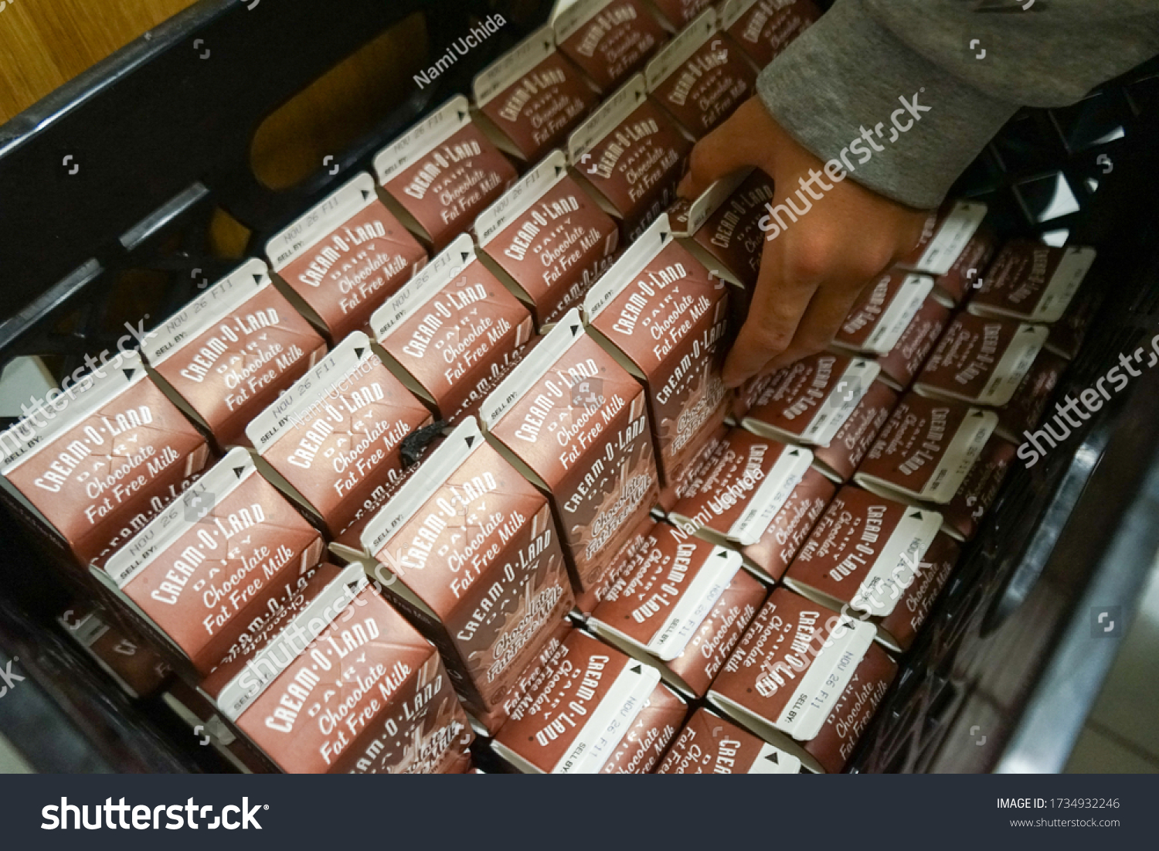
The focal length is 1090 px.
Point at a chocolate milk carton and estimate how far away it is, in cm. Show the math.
Position in the image: (474, 566)
Opposite edges: (444, 443), (504, 719)
Span in the image = √((504 - 444)² + (719 - 443)²) = 282 px
Actual span ≈ 9.8 cm
Depth = focal length × actual span / span in the image = 1090 × 9.8 / 282 = 37.9 cm
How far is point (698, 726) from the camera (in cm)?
43.3
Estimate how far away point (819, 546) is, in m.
0.474
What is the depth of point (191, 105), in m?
0.393
